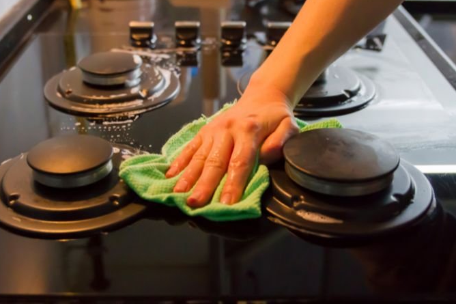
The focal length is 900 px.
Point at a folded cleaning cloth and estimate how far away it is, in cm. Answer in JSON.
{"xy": [162, 188], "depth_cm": 88.3}
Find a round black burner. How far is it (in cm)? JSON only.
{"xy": [347, 173], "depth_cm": 85.2}
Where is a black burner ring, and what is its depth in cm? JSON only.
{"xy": [57, 203], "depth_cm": 86.3}
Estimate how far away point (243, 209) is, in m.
0.85
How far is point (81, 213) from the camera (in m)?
0.85
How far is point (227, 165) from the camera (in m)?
0.91
